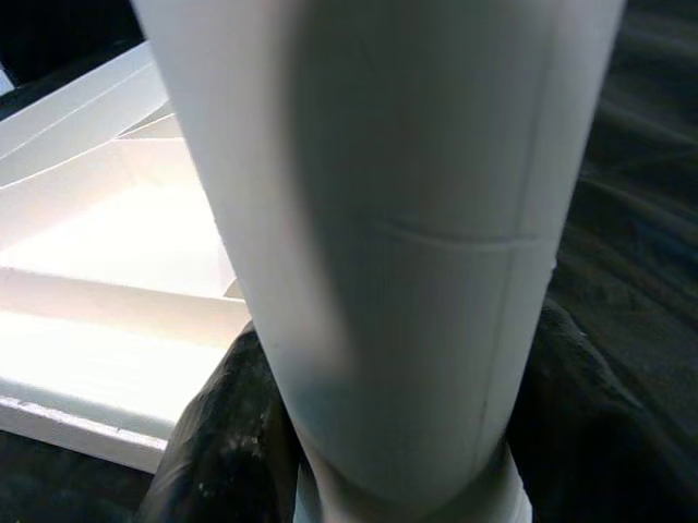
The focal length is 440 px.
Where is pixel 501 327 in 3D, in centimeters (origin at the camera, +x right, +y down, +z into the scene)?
(1.8, 0.9, 5.3)

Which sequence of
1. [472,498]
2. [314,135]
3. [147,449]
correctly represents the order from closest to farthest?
[314,135]
[472,498]
[147,449]

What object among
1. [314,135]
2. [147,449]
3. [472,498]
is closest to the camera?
[314,135]

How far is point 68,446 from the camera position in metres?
0.13

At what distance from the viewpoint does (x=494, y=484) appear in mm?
68

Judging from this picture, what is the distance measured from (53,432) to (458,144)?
145 mm

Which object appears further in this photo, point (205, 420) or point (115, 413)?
point (115, 413)

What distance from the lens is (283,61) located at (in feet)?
0.13

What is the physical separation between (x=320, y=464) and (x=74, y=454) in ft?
0.34

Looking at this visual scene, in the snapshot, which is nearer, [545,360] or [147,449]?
[545,360]

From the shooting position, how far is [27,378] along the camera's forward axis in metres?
0.15

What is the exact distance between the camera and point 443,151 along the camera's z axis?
0.141 feet

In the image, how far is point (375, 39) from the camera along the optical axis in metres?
0.04

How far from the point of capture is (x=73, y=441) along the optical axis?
12.9 centimetres

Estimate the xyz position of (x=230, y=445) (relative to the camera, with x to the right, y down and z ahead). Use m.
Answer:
(-0.015, 0.024, 0.056)

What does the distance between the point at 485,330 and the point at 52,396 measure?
0.15 metres

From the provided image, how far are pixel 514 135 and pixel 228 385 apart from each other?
1.93 inches

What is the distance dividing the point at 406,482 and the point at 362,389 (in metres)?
0.02

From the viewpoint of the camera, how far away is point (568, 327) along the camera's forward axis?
2.68 inches

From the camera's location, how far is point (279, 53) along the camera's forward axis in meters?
0.04

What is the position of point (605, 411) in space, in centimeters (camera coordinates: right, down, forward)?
(3.3, 2.0, 5.6)

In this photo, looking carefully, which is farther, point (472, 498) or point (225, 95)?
point (472, 498)
